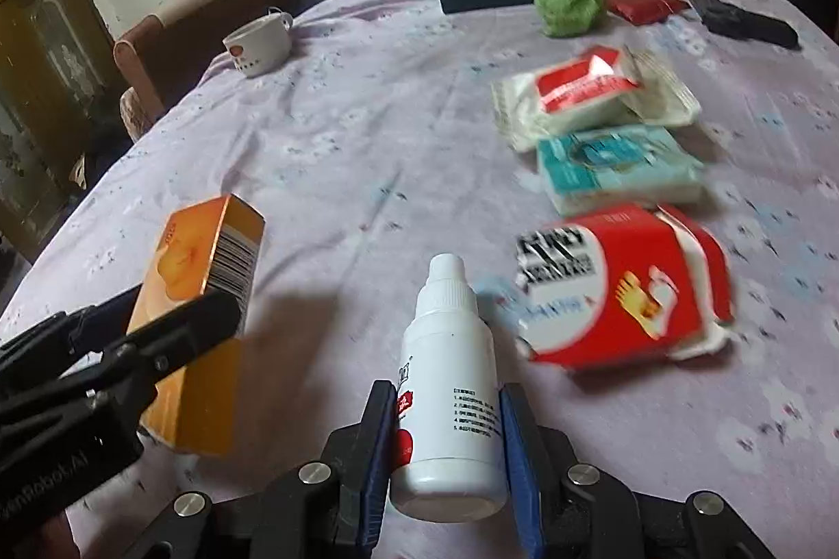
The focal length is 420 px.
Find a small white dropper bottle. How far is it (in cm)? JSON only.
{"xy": [448, 388], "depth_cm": 10.4}
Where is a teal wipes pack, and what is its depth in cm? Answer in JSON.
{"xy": [616, 168], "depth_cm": 17.4}
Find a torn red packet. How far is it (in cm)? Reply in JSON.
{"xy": [623, 292], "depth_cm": 13.6}
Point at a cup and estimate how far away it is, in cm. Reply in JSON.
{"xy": [257, 42], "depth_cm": 42.8}
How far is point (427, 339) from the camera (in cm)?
11.6
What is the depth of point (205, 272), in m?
0.140
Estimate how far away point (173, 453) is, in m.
0.158
